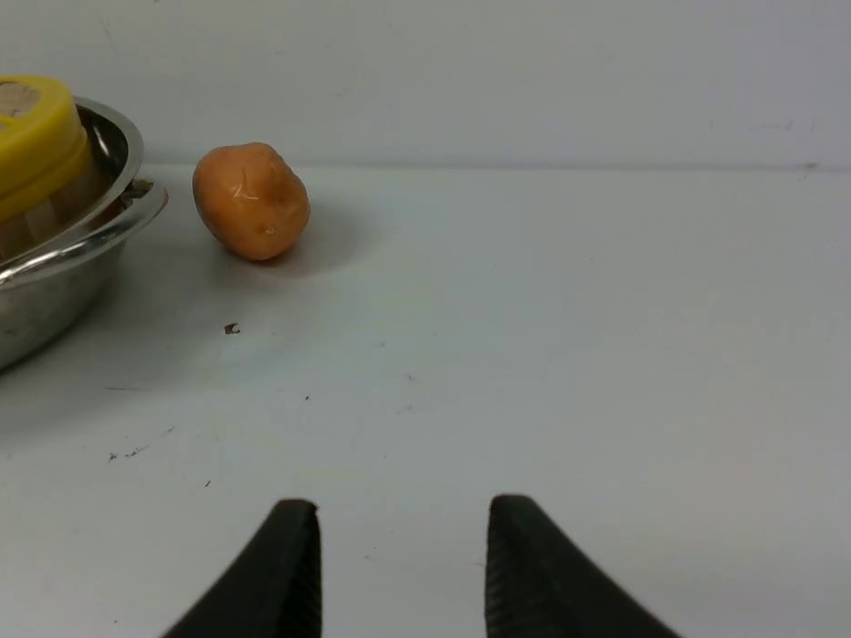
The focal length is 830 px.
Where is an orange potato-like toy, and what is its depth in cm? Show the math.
Pixel: (249, 190)
Edges: (210, 152), (290, 247)
Span in pixels = sqrt((290 - 210)^2 + (247 - 152)^2) = 124 px
Real span: about 7.1 cm
Depth = focal length * real span / span in pixels = 830 * 7.1 / 124 = 47.5 cm
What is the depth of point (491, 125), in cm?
55.6
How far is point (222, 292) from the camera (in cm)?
45.9
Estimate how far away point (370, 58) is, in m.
0.541
